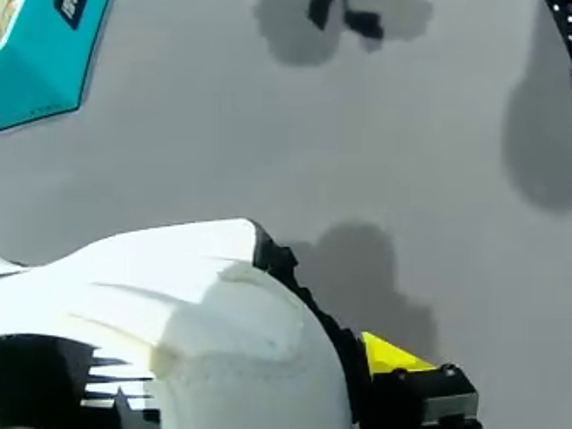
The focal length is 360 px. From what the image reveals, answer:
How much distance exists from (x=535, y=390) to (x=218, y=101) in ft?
1.444

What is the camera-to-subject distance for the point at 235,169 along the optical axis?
0.331 metres

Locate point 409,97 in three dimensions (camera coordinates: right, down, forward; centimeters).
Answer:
(12.1, -11.7, 33.2)

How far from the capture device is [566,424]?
0.258 meters

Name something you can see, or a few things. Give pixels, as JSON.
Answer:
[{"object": "white shoe", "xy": [140, 375]}]

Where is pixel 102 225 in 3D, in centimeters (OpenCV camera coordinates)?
(-18.7, 1.2, 33.2)

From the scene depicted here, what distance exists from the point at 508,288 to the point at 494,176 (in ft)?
0.372

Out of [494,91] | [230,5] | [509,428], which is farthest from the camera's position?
[230,5]

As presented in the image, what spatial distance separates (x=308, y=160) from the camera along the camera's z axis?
32.8 centimetres

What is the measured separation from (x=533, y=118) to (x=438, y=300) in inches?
9.09

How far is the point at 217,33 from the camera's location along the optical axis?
359mm

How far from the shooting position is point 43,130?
358 mm

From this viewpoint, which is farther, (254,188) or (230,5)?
(230,5)

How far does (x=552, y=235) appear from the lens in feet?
0.976

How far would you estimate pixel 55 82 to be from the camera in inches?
12.06

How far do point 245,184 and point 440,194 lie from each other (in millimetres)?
180

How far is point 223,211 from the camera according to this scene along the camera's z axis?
1.068 feet

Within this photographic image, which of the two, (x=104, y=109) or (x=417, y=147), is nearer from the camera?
(x=417, y=147)
